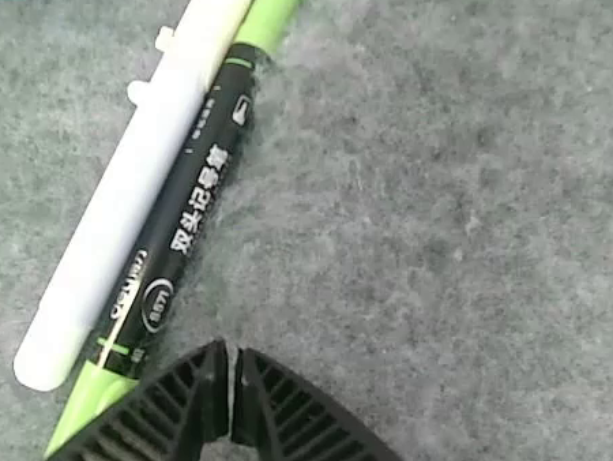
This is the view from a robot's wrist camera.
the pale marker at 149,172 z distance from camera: 5.1 inches.
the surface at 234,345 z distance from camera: 5.2 inches.
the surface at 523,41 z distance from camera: 5.9 inches.
